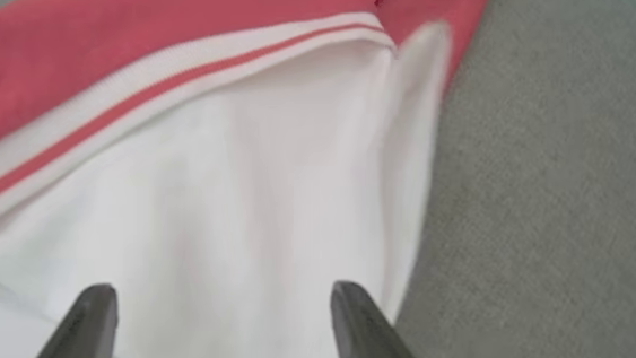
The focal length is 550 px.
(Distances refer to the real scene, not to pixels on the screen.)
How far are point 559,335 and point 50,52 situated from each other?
20.1 centimetres

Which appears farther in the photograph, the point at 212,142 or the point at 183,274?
the point at 212,142

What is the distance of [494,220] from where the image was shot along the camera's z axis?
0.725 ft

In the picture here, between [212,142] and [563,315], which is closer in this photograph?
[212,142]

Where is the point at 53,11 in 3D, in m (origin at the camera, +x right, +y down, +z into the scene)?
(-0.087, -0.056, 0.179)

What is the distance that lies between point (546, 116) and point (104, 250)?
0.200m

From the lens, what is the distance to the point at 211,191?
0.546 ft

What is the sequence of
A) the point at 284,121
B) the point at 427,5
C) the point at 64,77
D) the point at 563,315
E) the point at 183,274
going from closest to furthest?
the point at 183,274, the point at 64,77, the point at 284,121, the point at 563,315, the point at 427,5

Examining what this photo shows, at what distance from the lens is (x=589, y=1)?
0.327 meters

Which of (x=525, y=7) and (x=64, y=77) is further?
(x=525, y=7)

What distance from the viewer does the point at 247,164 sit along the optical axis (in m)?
0.175

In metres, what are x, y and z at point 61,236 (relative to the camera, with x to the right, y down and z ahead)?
(-0.073, 0.016, 0.149)

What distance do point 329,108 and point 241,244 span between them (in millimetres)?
65

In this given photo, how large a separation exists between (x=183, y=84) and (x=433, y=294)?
11.0 centimetres

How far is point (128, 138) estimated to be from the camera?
171 millimetres

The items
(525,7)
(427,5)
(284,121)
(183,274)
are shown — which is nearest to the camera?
(183,274)

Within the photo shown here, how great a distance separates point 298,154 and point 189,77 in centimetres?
4.5

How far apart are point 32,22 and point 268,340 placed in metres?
0.126

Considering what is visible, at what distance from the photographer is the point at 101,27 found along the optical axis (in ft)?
0.613

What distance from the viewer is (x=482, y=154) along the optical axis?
23.6 cm

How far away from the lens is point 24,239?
144 millimetres

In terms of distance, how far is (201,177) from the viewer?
16.8 cm

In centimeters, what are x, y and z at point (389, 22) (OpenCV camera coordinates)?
(2.9, -6.6, 25.4)
